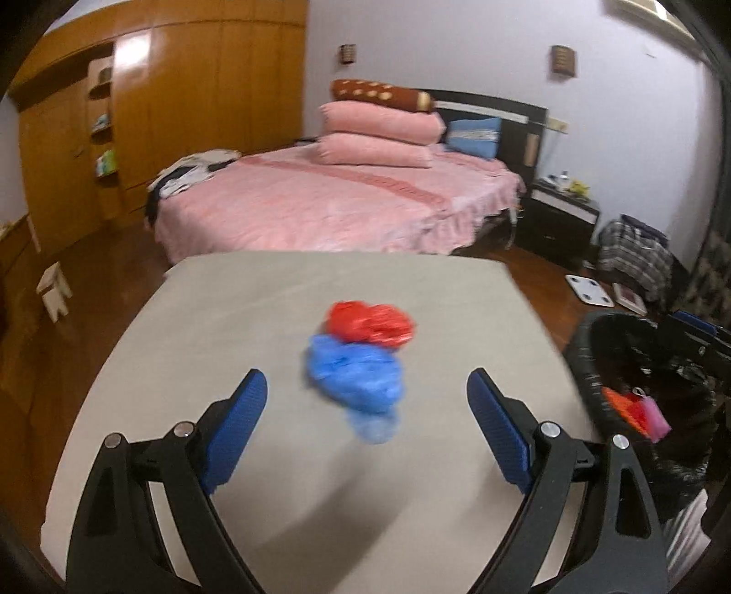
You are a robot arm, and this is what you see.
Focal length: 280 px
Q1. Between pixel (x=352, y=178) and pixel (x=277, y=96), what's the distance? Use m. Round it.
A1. 2.7 m

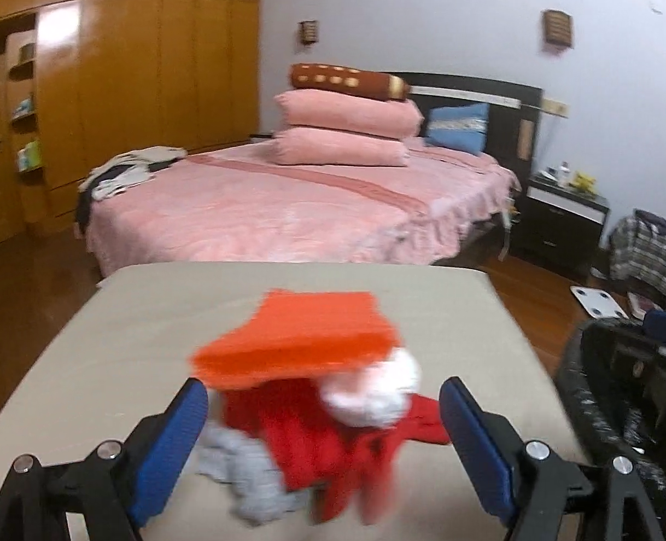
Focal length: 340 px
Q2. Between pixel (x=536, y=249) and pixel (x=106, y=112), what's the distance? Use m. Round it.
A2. 3.4 m

